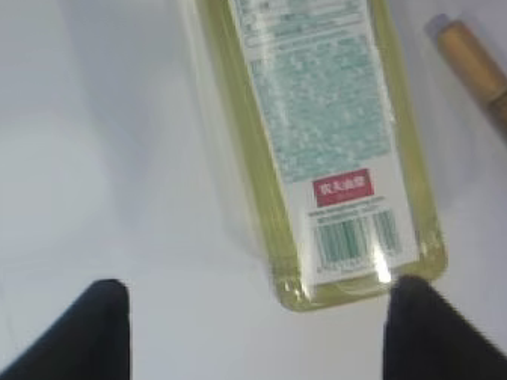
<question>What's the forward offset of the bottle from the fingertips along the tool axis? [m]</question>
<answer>0.124 m</answer>
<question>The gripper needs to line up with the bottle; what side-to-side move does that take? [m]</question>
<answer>0.015 m right</answer>
